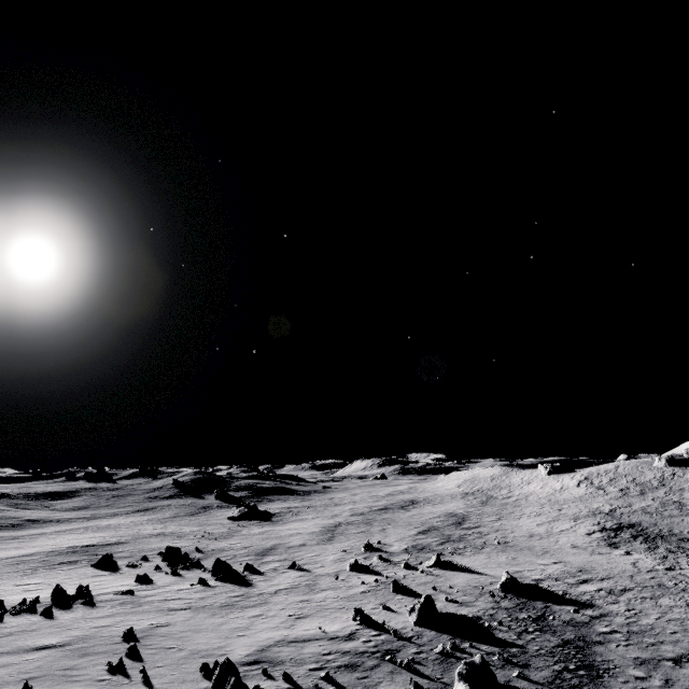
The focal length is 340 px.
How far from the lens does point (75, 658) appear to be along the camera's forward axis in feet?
40.6

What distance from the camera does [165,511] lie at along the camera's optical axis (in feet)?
254

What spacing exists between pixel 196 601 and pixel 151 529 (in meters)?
42.8

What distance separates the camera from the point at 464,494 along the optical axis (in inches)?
3088

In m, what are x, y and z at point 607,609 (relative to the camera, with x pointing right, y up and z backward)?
(14.39, -14.50, -18.83)

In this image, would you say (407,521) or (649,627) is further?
(407,521)

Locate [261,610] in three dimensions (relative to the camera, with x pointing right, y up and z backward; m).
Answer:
(-4.51, -14.42, -18.64)

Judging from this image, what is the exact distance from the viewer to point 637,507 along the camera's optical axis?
47.1 m

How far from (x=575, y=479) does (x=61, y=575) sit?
81.0 meters

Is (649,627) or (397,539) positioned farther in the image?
(397,539)

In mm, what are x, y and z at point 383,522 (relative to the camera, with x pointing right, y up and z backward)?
(5913, -26813, -51844)

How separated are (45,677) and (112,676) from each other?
1945 mm

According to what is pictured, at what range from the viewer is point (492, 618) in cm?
1797

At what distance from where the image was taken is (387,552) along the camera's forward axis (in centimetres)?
3362

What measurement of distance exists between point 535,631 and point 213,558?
29687 mm

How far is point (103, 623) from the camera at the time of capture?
53.5 feet

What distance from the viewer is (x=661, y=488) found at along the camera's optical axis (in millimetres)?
54656

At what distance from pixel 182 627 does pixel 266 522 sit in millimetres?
47291

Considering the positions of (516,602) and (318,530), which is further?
(318,530)

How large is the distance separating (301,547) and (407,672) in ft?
92.6

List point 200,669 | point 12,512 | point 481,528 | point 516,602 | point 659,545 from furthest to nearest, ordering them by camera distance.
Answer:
point 12,512 > point 481,528 > point 659,545 > point 516,602 > point 200,669

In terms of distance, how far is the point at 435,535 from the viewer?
134 feet

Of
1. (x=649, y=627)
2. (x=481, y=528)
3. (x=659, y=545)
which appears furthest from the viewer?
(x=481, y=528)
